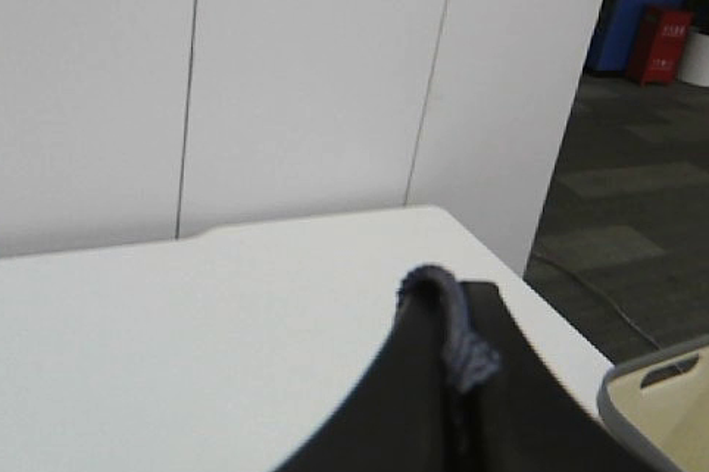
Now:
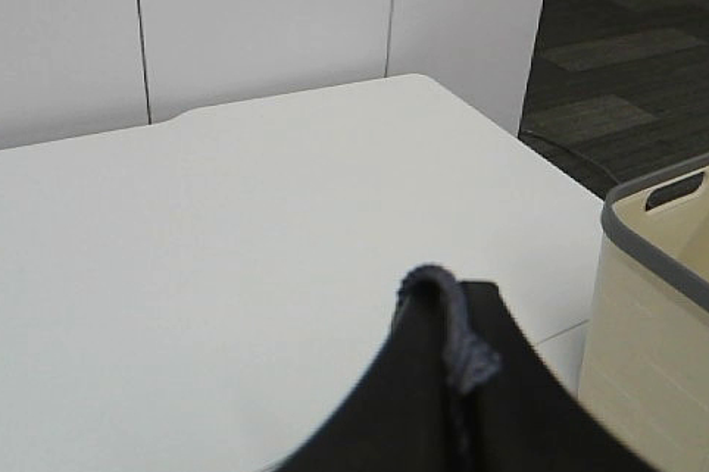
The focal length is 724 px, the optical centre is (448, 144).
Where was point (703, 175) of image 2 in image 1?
[698, 357]
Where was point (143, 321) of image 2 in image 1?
[149, 446]
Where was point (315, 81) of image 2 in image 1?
[337, 205]
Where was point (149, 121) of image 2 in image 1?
[176, 236]
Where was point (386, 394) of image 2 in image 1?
on the gripper
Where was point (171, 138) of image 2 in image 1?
[195, 255]
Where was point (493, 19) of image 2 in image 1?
[511, 157]
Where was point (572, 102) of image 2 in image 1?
[584, 229]
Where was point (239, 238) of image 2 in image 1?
[248, 366]
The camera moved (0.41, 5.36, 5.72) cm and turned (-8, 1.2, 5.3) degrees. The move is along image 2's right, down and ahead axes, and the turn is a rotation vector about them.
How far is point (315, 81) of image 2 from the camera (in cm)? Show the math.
Match in image 1: (337, 205)
Lens distortion: small
Corrected for the turn = (337, 205) rotated by (8, -1.2, -5.3) degrees = (323, 115)
Parallax in y = 115 - 81 = 34 px
Pixels from centre = 115 - 144 = -29 px
Depth = (focal length * move down - pixels from centre * move ahead) / parallax = (724 * 5.36 - (-29) * 5.72) / 34 = (3880.64 - (-165.88)) / 34 = 4046.52 / 34 = 119.0 cm
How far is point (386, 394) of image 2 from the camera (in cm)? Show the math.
Match in image 1: it moves with the camera, so can't triangulate
Depth ≈ 8.3 cm
